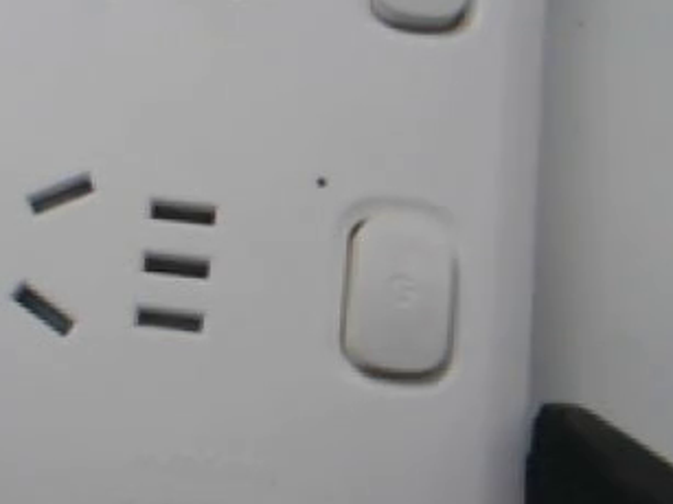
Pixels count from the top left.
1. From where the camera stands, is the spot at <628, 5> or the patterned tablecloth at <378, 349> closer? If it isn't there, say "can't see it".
can't see it
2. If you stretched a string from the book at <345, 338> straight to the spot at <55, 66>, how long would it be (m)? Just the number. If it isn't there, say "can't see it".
can't see it
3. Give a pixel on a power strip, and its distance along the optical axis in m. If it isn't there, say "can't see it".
<194, 491>, 0.112 m
